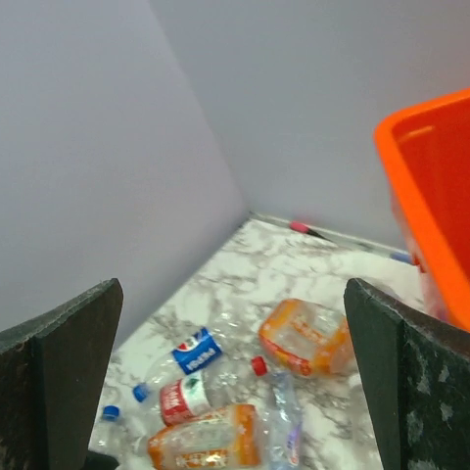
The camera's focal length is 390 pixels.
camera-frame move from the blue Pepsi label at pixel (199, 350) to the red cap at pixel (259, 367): 0.11 metres to the right, 0.01 metres down and 0.06 metres back
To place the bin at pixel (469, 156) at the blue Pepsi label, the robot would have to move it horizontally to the left in the image.
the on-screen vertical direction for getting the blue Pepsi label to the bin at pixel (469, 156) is up
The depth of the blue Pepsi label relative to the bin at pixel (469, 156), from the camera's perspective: farther.
